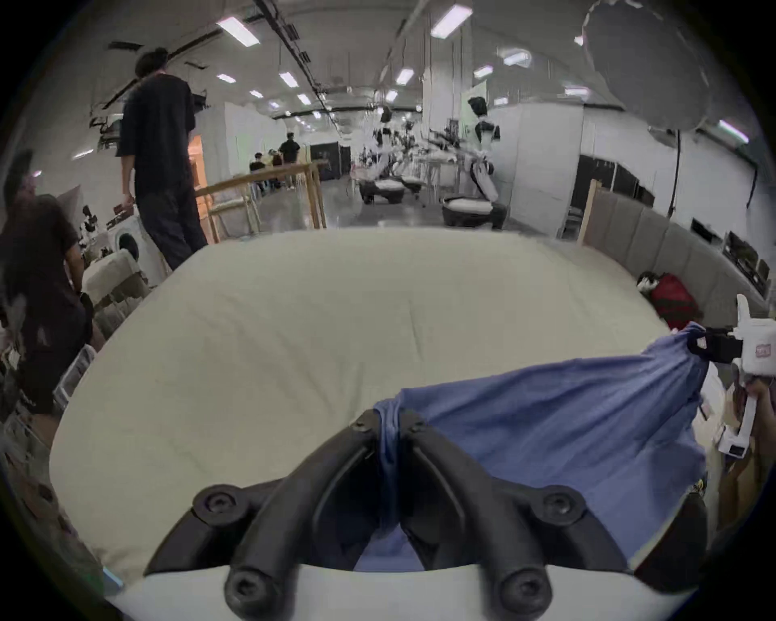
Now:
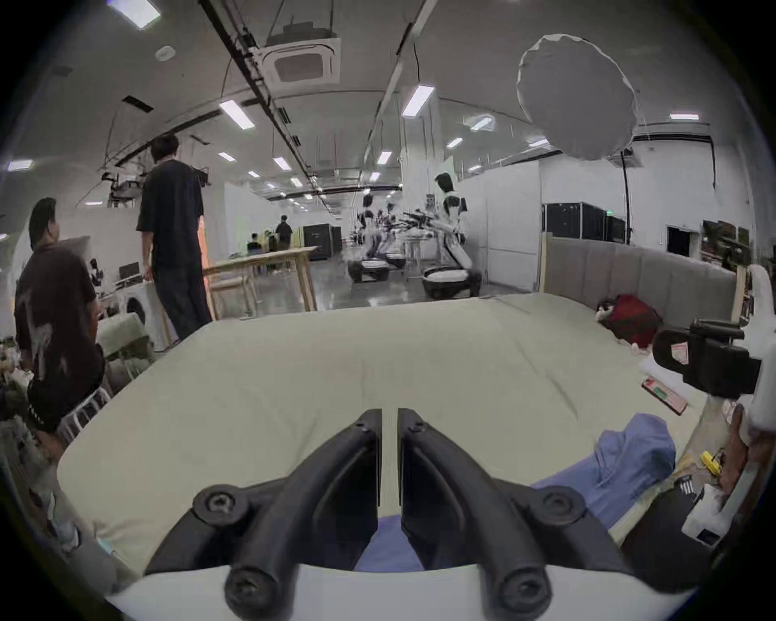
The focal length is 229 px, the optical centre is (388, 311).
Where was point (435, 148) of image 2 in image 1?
[464, 72]
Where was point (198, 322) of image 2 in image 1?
[191, 247]
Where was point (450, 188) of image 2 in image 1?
[483, 113]
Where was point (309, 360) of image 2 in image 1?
[331, 292]
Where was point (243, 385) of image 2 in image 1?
[242, 329]
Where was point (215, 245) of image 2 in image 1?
[215, 169]
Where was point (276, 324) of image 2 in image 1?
[283, 245]
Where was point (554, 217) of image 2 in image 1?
[584, 170]
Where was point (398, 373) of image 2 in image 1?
[453, 317]
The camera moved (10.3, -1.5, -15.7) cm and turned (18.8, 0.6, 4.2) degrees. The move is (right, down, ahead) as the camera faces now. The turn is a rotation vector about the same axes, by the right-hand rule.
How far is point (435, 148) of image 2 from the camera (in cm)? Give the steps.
Same point in image 1: (464, 72)
Lens distortion: too large to triangulate
Depth by eye ≈ 499.3 cm
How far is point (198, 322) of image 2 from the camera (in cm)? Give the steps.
Same point in image 1: (191, 247)
Lens distortion: too large to triangulate
Depth by eye ≈ 118.5 cm
